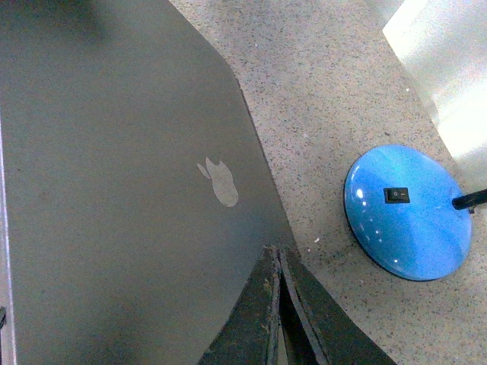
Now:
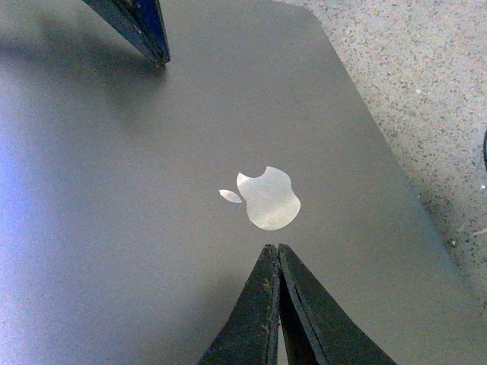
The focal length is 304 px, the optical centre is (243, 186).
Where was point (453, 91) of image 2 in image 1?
[331, 138]
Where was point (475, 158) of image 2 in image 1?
[335, 190]
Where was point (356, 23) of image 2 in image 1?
[266, 77]
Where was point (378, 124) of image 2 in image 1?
[269, 161]
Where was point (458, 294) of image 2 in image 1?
hidden
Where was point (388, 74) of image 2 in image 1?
[284, 121]
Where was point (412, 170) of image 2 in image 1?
[287, 197]
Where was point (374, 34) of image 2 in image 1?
[279, 87]
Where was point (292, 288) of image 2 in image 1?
on the gripper
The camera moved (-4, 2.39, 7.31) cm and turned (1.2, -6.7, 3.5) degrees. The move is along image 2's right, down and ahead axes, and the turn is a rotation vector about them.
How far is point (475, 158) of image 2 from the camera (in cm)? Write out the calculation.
In image 1: (335, 190)
Lens distortion: small
Without the rotation = (335, 190) rotated by (-1.2, 6.7, -3.5) degrees = (376, 190)
Shift in x = 376 - 475 = -99 px
Pixels from centre = 376 - 243 = 133 px
Depth = (focal length * move right - pixels from centre * move ahead) / shift = (304 * (-4) - 133 * 7.31) / (-99) = (-1216 - 972.23) / (-99) = -2188.23 / (-99) = 22.1 cm
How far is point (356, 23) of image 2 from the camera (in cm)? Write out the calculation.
In image 1: (266, 77)
Lens distortion: small
Without the rotation = (266, 77) rotated by (-1.2, 6.7, -3.5) degrees = (295, 80)
Shift in x = 295 - 356 = -61 px
Pixels from centre = 295 - 243 = 52 px
Depth = (focal length * move right - pixels from centre * move ahead) / shift = (304 * (-4) - 52 * 7.31) / (-61) = (-1216 - 380.12) / (-61) = -1596.12 / (-61) = 26.2 cm
